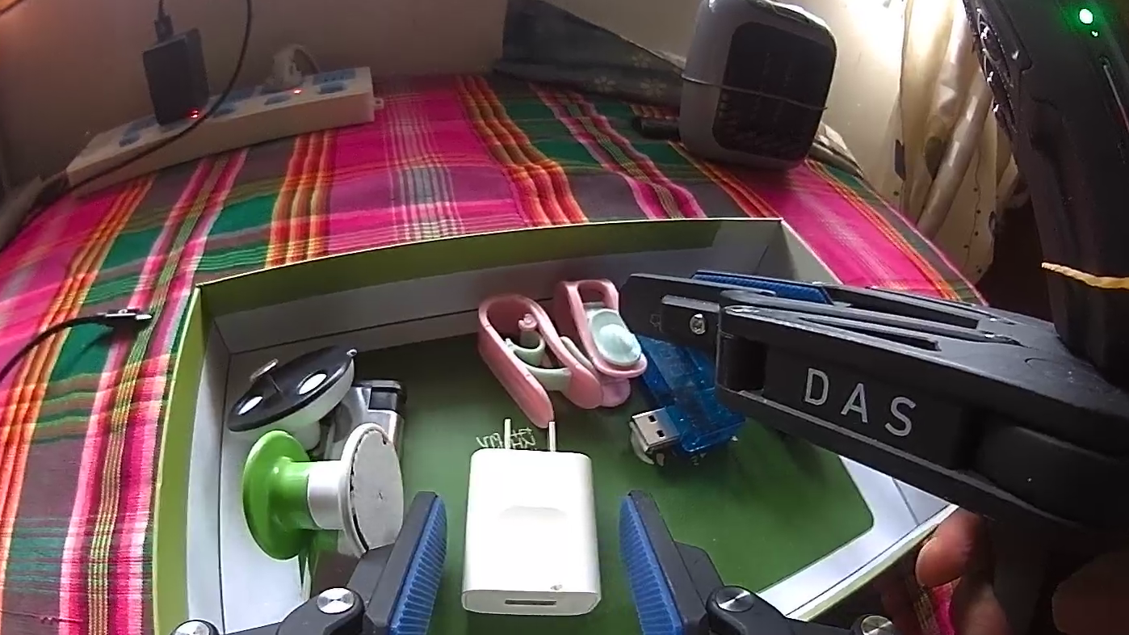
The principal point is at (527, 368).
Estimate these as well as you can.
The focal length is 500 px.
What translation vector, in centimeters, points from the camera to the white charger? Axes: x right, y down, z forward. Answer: (0.1, 3.7, 11.5)
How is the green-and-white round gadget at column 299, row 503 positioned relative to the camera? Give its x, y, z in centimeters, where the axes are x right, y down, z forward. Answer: (-5.4, 3.0, 10.5)
